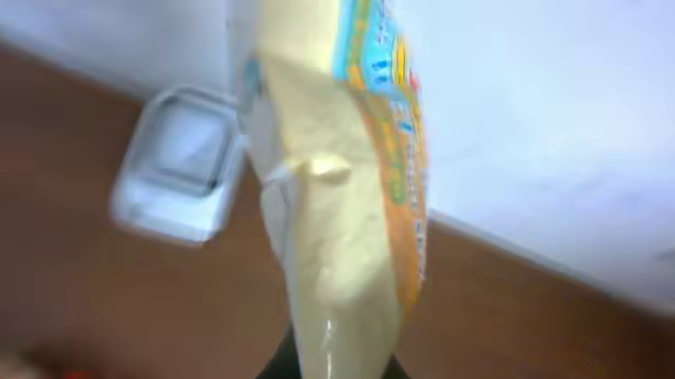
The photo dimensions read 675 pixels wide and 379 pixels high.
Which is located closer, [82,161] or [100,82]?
[82,161]

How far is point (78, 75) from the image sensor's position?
1.267ft

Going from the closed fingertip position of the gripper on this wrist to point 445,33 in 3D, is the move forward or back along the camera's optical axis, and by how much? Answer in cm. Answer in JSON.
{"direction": "forward", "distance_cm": 17.2}

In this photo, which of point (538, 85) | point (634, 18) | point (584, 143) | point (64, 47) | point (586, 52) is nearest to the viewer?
point (634, 18)

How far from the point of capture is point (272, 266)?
1.236ft

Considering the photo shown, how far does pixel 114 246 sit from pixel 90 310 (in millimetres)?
59

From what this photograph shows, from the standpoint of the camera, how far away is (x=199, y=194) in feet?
1.045

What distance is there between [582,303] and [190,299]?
1.847ft

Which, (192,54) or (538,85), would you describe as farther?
(192,54)

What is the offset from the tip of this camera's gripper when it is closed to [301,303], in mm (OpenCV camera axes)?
(-7, -11, -25)

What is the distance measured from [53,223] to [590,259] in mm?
680

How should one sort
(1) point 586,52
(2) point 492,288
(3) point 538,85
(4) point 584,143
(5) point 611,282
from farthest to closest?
(5) point 611,282 > (2) point 492,288 > (4) point 584,143 > (3) point 538,85 > (1) point 586,52

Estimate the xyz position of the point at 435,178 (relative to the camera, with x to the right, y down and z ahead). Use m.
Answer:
(0.127, -0.012, 0.431)

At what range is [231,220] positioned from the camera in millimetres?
381

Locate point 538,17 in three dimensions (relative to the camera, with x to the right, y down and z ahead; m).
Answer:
(0.144, -0.120, 0.239)

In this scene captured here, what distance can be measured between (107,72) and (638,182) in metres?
0.601

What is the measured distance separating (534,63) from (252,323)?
1.138 feet

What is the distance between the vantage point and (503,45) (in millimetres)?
263

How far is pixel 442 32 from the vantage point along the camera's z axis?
0.266 meters

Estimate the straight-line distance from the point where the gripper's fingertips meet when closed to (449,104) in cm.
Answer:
28.1

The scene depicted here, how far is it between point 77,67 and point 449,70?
1.338 ft

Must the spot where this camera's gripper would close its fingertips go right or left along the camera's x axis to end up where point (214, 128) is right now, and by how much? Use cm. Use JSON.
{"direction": "left", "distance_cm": 11.6}

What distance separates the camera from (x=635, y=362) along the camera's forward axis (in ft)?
1.686

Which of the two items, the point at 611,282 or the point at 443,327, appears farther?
the point at 611,282

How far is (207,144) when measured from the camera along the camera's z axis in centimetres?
32.7

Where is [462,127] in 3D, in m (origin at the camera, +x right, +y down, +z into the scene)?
(0.130, -0.061, 0.347)

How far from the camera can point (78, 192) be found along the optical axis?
338 mm
